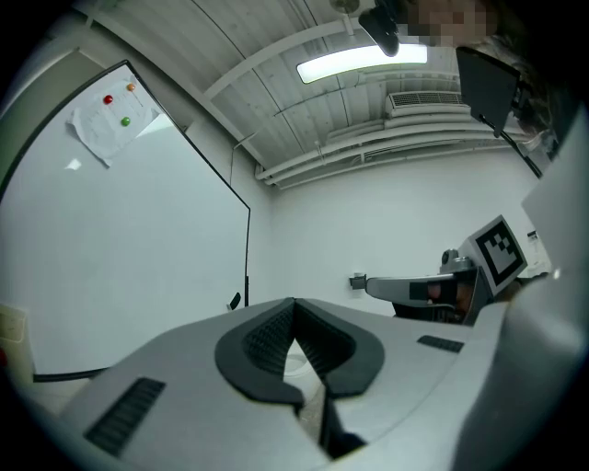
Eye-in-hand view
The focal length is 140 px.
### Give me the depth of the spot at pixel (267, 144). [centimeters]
181.8 cm.

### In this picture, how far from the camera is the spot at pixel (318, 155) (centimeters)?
158.9 cm.

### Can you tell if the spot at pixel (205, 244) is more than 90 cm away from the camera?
No.

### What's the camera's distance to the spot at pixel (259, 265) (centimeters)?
168.4 cm.

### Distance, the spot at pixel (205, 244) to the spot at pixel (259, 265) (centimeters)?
112.0 cm.

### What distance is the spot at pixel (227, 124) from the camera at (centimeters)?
125.7 cm.

